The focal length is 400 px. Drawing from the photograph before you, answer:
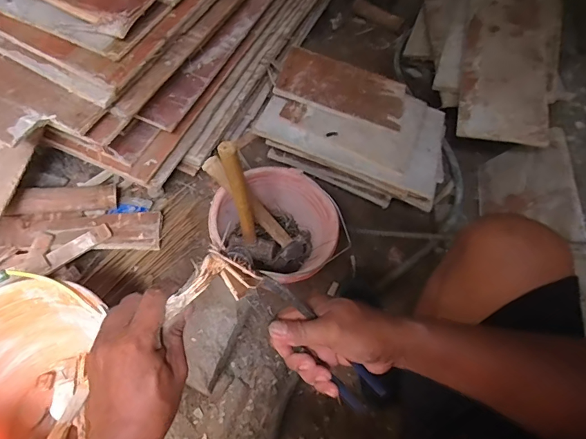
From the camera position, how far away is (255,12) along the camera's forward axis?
3.372 ft

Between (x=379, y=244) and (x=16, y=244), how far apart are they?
826mm

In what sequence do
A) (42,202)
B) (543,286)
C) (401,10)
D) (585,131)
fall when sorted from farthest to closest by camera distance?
(401,10) > (585,131) > (42,202) > (543,286)

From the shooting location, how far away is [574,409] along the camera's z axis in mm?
343

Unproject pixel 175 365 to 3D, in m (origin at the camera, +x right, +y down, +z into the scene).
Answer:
(-0.090, 0.112, 0.302)

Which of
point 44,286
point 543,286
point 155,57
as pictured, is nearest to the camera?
point 543,286

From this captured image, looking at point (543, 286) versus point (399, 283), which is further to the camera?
point (399, 283)

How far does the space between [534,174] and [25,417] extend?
121.0cm

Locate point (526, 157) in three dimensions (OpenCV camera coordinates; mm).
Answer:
(579, -155, 1023)

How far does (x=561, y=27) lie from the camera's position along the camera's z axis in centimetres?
112.4

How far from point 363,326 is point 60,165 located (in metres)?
0.924

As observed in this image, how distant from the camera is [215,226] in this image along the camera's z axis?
2.437ft

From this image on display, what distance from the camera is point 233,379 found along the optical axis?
0.750 metres

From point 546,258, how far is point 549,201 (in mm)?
542

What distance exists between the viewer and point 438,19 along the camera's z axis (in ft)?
4.474

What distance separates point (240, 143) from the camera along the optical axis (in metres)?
1.077

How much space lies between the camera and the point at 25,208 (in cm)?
85.4

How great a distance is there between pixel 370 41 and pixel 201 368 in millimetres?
1321

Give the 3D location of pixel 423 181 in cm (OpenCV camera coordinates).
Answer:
(28.2, -8.2, 88.5)

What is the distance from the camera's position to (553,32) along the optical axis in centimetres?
111.2

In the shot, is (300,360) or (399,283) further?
(399,283)

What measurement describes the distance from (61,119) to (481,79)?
3.369 ft

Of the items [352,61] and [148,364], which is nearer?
[148,364]
